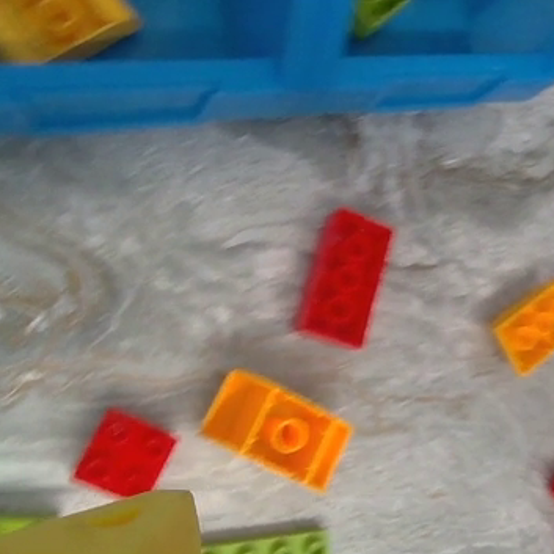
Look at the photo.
Input: If the image's left-right axis were kept as is, which side of the orange-yellow brick located at <540, 324> would the yellow brick located at <66, 13> be on: left or right?
Output: Left.
Input: After img = np.flipud(img), which side of the yellow brick located at <66, 13> is the orange-yellow brick located at <540, 324> on, left or right?
Output: Right.
